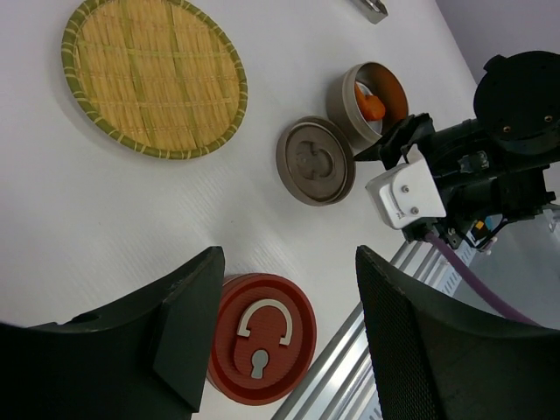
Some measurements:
From where the camera sits, does the spot @ (371, 105) lie nearer than the red lid @ (262, 336)? (Y/N)
N
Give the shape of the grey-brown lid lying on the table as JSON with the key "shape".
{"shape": "round"}
Looking at this photo, what's the depth of the spot @ (339, 98)?
approx. 449 mm
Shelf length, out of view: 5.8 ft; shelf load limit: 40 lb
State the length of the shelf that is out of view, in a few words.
5.8 ft
Guess how far the surface at (415, 56) is from the lens.
approx. 617 mm
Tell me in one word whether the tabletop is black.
White
Distance between the spot @ (371, 105) and the bare woven plate @ (155, 77) please
approx. 295 mm
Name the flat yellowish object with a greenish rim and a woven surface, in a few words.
A woven bamboo plate
